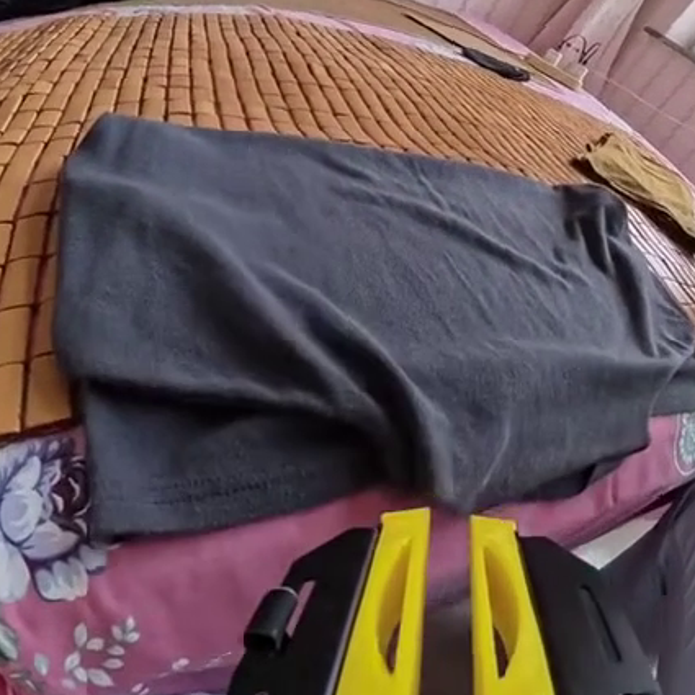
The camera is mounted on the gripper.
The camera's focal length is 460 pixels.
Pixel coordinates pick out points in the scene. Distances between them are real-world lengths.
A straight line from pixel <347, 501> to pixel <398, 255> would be 0.17 meters long.
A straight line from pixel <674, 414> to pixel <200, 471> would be 0.33 meters long.
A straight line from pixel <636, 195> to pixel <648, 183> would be 0.12 meters long.
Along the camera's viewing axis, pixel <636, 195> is 0.60 meters out.
